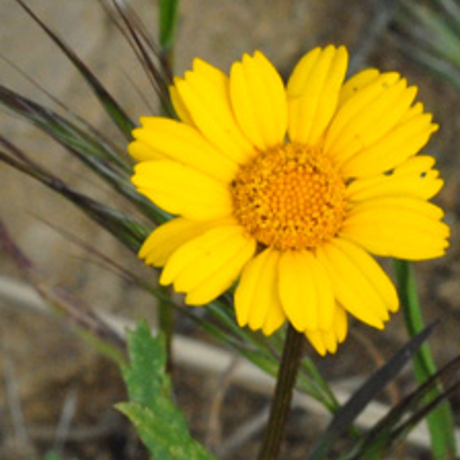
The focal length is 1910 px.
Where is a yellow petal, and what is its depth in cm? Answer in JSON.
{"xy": [179, 146], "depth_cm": 26.2}
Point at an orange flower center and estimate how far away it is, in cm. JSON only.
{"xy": [290, 198], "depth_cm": 26.0}
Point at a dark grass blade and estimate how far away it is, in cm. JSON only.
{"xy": [350, 415], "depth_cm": 28.8}
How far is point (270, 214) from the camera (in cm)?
26.3
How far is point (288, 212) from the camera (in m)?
0.261
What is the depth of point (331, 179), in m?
0.267
